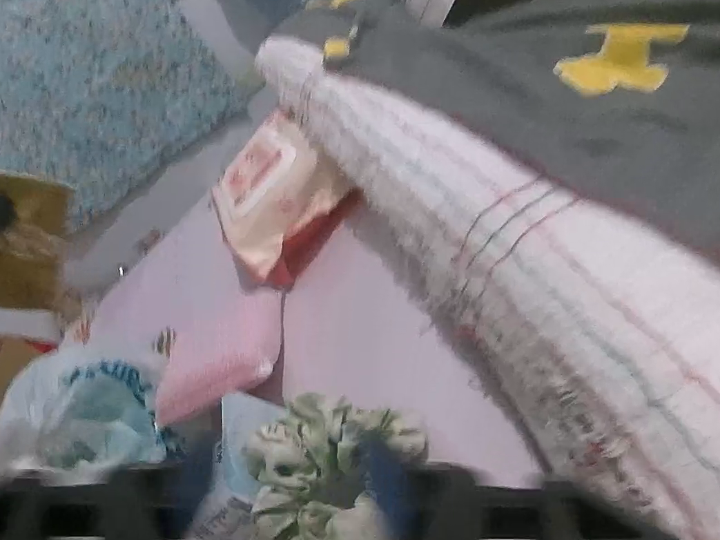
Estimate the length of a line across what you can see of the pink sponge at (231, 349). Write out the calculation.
True size ~ 9.7 cm
Edges: (156, 394), (281, 321)
Size in the image = sqrt((281 - 156)**2 + (394 - 321)**2) = 145 px
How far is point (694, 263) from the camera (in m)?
0.129
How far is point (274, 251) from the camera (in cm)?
38.6
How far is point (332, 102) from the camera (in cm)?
32.7
